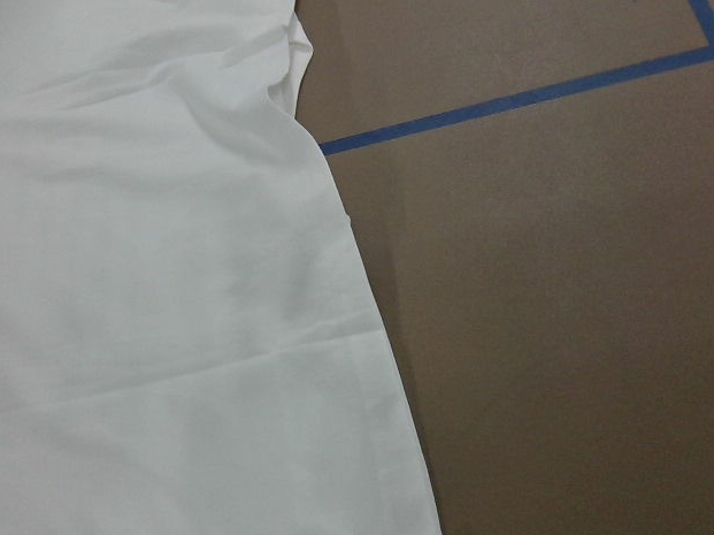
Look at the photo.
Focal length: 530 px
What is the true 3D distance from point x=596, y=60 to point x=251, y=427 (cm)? 29.5 centimetres
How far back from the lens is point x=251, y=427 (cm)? 29.2 centimetres
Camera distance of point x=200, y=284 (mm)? 329 millimetres
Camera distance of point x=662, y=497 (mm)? 237 millimetres
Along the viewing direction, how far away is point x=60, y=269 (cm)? 35.8 centimetres
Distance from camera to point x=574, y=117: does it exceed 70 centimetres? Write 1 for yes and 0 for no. 0
